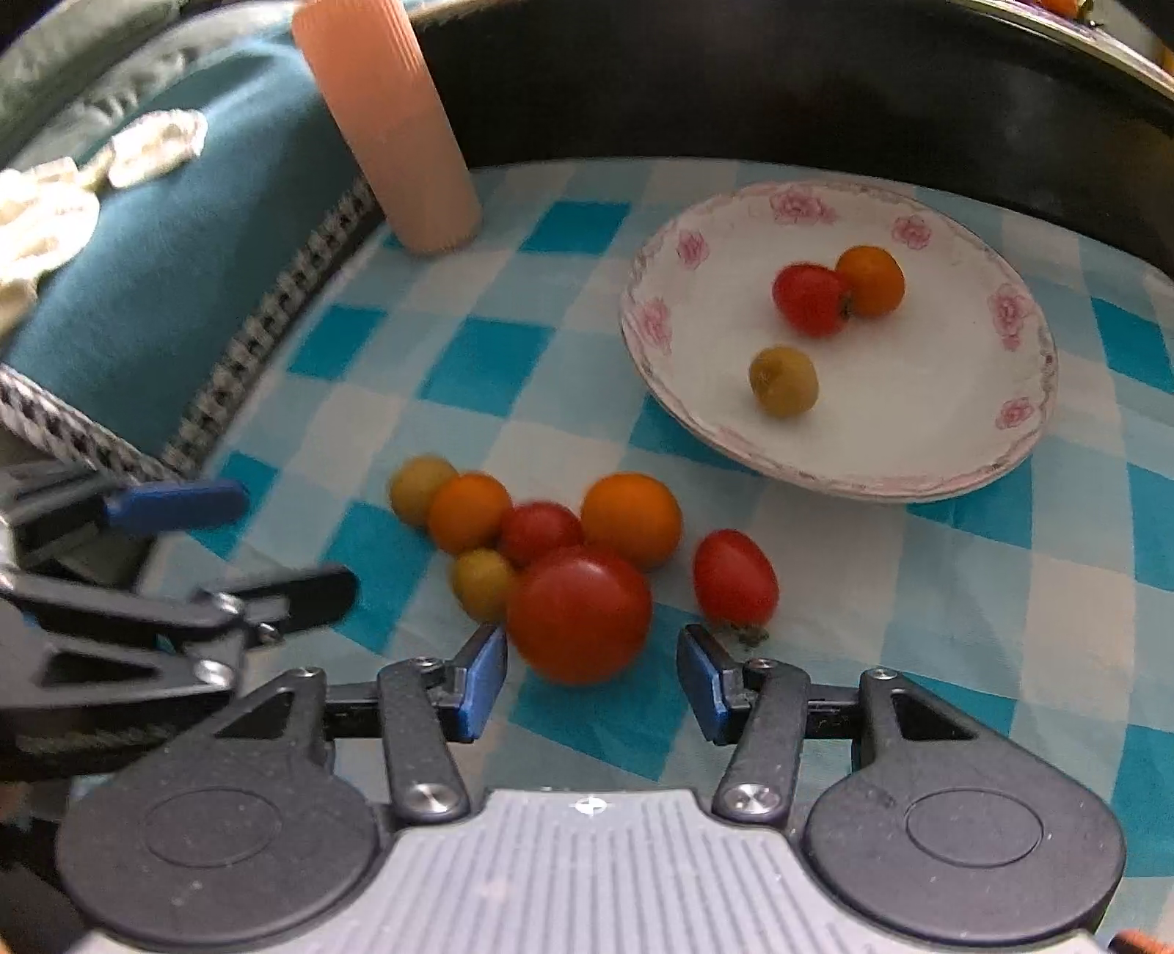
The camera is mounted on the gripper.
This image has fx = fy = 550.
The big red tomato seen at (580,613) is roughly 4.1 centimetres across.
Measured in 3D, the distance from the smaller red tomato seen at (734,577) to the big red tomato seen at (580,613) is 4.8 centimetres.
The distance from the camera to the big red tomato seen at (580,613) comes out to 14.8 centimetres.
